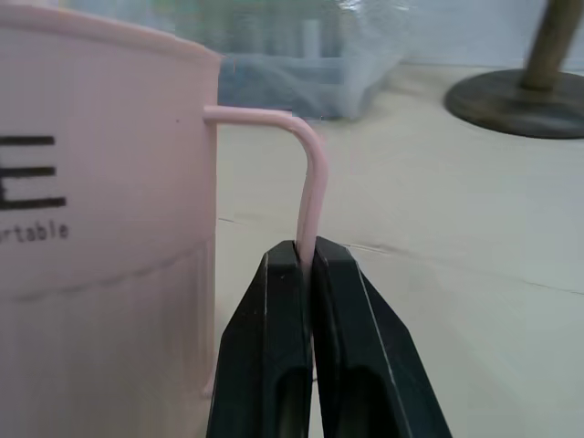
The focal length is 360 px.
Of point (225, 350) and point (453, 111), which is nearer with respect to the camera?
point (225, 350)

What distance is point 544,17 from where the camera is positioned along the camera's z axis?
315mm

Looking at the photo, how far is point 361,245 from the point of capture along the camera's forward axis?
8.40 inches

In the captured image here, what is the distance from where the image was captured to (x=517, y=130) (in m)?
0.316

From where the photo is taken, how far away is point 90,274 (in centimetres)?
6.9

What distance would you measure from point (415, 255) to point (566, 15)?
0.278 meters

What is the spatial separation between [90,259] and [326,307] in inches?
1.81

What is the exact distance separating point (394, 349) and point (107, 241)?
0.188 feet

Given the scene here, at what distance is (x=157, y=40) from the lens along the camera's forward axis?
67 millimetres

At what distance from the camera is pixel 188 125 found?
0.077 meters

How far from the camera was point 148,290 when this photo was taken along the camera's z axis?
77 mm

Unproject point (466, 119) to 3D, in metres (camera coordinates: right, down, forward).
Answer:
(0.176, -0.097, 0.350)

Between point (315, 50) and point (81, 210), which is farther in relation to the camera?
point (315, 50)

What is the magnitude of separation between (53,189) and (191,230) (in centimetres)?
3.1

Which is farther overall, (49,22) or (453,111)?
(453,111)

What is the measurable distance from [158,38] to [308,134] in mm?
35

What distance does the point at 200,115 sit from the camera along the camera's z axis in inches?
3.10

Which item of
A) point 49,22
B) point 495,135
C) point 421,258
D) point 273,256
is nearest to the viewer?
point 49,22

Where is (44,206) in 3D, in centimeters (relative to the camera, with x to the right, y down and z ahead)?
(-4.1, -0.2, 6.0)

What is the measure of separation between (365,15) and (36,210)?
34.0cm

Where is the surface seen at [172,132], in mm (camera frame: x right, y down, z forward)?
(-24, -18, 76)

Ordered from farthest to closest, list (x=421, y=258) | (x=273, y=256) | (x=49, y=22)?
(x=421, y=258) > (x=273, y=256) > (x=49, y=22)

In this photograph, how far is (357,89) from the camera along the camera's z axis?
341 millimetres
